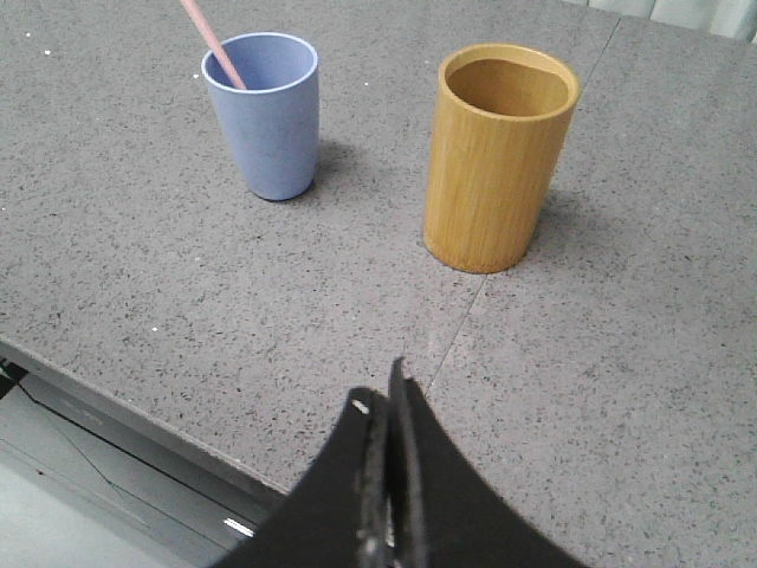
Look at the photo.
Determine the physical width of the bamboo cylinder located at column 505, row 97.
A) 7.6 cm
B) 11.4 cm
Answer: A) 7.6 cm
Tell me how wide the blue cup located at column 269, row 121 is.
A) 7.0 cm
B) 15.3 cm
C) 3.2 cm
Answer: A) 7.0 cm
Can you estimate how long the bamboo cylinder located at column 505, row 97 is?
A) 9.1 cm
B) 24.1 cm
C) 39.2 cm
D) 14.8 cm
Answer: D) 14.8 cm
